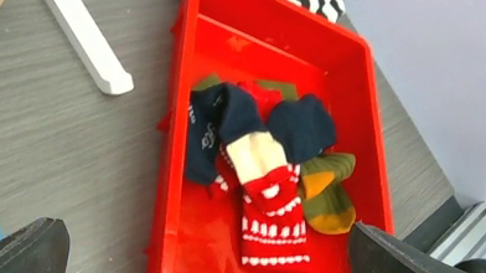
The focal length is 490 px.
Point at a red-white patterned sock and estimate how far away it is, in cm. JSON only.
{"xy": [273, 219], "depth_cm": 54.6}
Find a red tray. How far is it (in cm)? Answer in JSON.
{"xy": [239, 32], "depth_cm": 68.6}
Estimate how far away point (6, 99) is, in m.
0.479
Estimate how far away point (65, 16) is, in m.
0.529
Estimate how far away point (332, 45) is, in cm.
70.5
